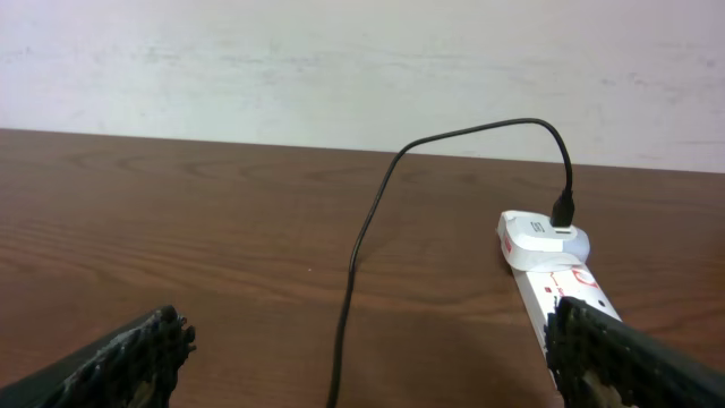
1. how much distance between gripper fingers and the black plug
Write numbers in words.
two hundred ninety-seven millimetres
